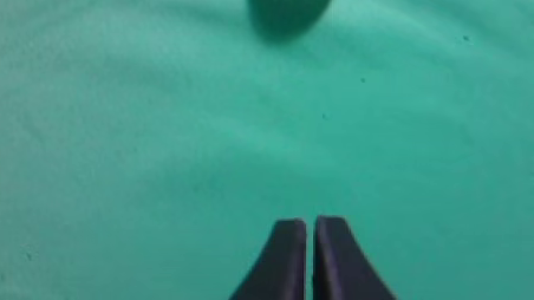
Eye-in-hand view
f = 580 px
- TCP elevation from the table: 134 mm.
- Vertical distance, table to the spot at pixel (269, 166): 0 mm.
